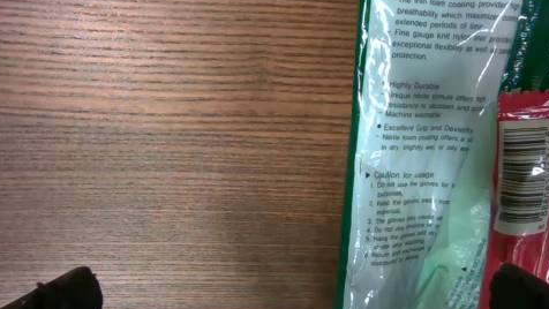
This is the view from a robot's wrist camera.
If a finger tracing straight across the picture must touch the package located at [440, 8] before the red pack, does it start from the left or right? left
A vertical partition drawn in the image halfway between the red pack and the package splits the picture in two. Which part holds the red pack: right or left? right
Which has less clearance from the photo's bottom edge, the red pack or the package? the red pack
